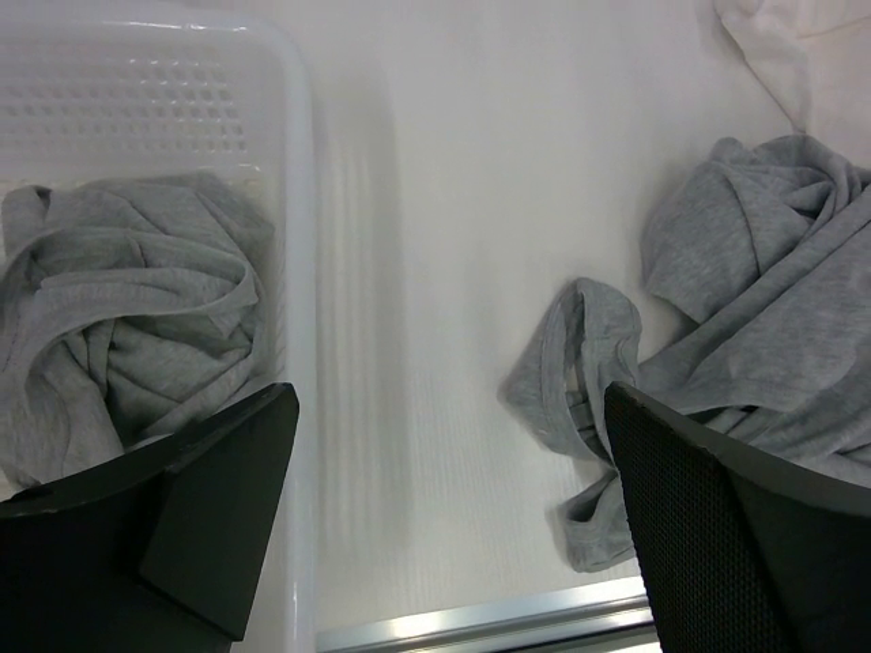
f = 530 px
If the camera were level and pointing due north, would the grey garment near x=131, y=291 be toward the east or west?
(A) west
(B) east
(A) west
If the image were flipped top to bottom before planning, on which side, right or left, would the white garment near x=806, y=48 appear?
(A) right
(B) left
(A) right
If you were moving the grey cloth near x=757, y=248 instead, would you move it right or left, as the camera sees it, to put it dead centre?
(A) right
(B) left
(B) left
